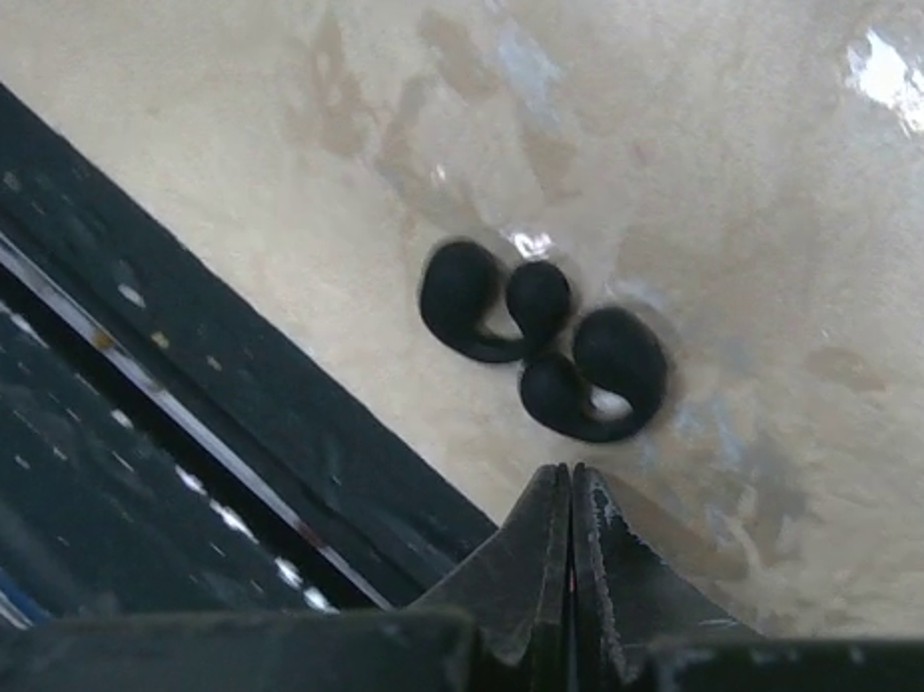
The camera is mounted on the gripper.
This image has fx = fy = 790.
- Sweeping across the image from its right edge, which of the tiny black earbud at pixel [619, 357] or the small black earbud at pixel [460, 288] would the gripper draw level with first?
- the tiny black earbud
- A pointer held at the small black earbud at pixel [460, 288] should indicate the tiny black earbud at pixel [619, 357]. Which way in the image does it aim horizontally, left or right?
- right
